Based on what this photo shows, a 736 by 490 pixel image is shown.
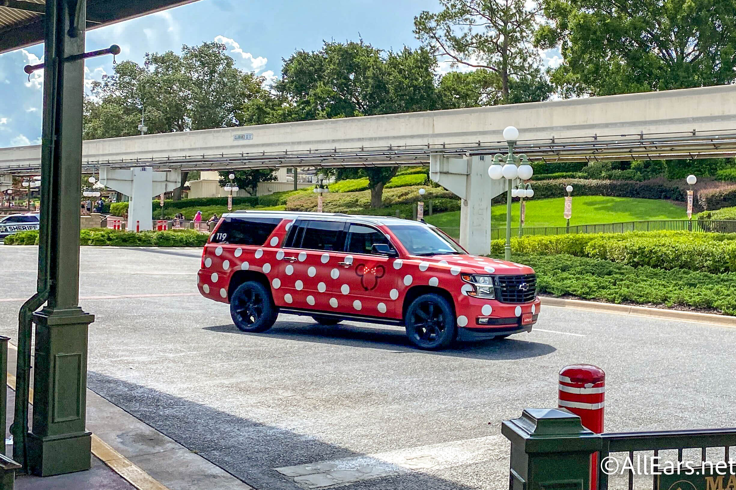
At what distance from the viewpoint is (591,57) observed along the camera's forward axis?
6284cm

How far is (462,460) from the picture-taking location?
629 centimetres

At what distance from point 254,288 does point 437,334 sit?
11.1 ft

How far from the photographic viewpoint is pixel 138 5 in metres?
7.28

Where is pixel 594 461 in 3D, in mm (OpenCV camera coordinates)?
(1252, 1196, 4273)

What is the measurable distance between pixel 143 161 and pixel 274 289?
42.2 metres

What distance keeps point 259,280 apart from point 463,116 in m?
26.6

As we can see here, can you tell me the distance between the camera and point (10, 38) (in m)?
8.98

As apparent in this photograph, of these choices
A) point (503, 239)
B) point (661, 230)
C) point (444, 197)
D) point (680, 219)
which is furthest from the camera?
point (444, 197)

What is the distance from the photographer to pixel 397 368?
10.1 m

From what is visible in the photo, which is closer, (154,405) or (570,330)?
(154,405)

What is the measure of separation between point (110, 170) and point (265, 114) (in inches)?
1068

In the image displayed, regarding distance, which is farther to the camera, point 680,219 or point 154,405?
point 680,219

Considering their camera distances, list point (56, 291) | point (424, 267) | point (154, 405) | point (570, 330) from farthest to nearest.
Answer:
1. point (570, 330)
2. point (424, 267)
3. point (154, 405)
4. point (56, 291)

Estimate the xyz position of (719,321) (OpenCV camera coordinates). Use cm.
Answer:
(732, 160, 1609)

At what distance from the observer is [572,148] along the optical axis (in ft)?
107

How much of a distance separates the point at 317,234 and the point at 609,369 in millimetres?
5067

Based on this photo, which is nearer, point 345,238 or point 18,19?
point 18,19

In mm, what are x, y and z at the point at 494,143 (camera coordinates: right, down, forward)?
(5906, -4732, 36000)

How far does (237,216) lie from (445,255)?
12.6 feet

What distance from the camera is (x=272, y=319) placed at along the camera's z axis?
12992mm

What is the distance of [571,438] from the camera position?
10.0 ft

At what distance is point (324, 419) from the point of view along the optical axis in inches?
297
